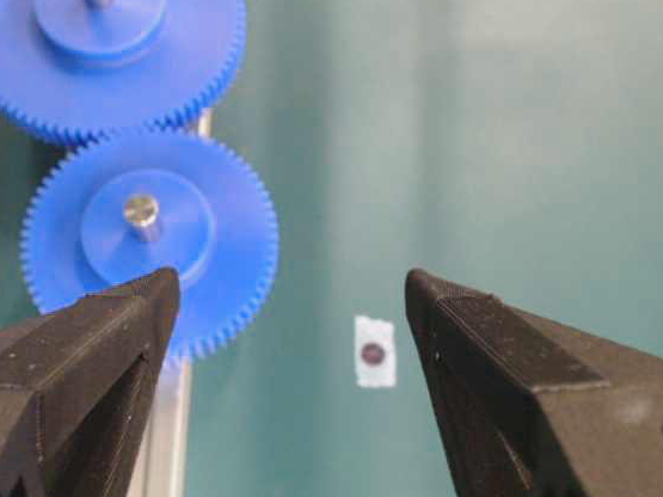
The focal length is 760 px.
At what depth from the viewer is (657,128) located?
43.3cm

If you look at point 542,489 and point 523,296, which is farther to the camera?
point 523,296

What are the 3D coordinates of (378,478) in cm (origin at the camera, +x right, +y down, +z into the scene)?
(2.0, 9.9, 32.7)

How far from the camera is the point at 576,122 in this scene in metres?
0.429

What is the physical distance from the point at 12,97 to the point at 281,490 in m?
0.203

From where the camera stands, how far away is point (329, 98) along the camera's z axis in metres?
0.422

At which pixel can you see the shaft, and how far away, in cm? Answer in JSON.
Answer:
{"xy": [139, 213], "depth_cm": 27.6}

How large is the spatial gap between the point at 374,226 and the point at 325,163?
45 mm

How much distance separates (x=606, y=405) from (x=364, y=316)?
0.909 feet

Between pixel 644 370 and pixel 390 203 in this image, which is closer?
pixel 644 370

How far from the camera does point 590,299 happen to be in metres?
0.384

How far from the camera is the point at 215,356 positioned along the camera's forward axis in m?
0.353

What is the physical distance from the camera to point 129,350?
133mm

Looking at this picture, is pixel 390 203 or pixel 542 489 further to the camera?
pixel 390 203

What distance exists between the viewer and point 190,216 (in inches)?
11.58

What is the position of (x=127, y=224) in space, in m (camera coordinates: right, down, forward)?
(-0.078, -0.009, 0.288)

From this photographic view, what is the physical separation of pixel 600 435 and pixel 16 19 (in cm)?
32.0

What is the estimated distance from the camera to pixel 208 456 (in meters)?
0.325
